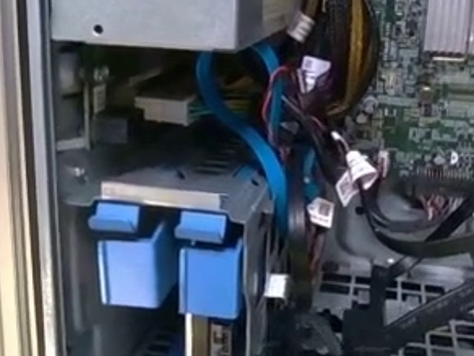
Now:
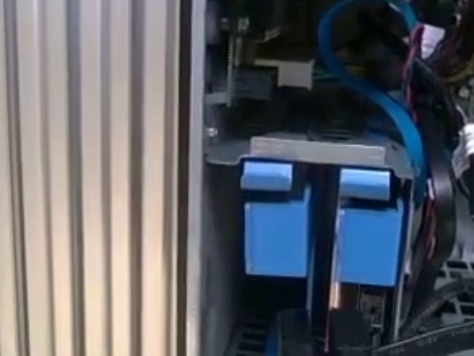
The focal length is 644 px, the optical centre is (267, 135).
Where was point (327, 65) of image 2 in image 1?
[205, 102]
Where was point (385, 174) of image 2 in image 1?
[221, 218]
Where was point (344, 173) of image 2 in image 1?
[184, 216]
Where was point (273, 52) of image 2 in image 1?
[153, 90]
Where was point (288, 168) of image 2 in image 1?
[134, 210]
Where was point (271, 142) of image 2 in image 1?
[118, 186]
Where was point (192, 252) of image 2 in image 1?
[47, 286]
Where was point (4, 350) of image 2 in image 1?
out of view
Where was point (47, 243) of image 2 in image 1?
out of view
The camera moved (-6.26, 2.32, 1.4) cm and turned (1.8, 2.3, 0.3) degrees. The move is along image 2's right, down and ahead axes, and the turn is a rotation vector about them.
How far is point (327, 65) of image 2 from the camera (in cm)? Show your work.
Match in image 1: (205, 102)
Lens distortion: small
With the camera's turn undone = (205, 102) rotated by (-1.8, -2.3, -0.3) degrees = (179, 123)
Shift in x = 179 - 327 = -148 px
Pixels from centre = 179 - 267 = -88 px
Depth = (focal length * move right - pixels from centre * move ahead) / shift = (644 * (-6.26) - (-88) * 1.4) / (-148) = (-4031.44 - (-123.2)) / (-148) = -3908.24 / (-148) = 26.4 cm
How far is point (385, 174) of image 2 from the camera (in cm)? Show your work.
Match in image 1: (221, 218)
Lens distortion: small
With the camera's turn undone = (221, 218) rotated by (-1.8, -2.3, -0.3) degrees = (195, 239)
Shift in x = 195 - 385 = -190 px
Pixels from centre = 195 - 267 = -72 px
Depth = (focal length * move right - pixels from centre * move ahead) / shift = (644 * (-6.26) - (-72) * 1.4) / (-190) = (-4031.44 - (-100.8)) / (-190) = -3930.64 / (-190) = 20.7 cm
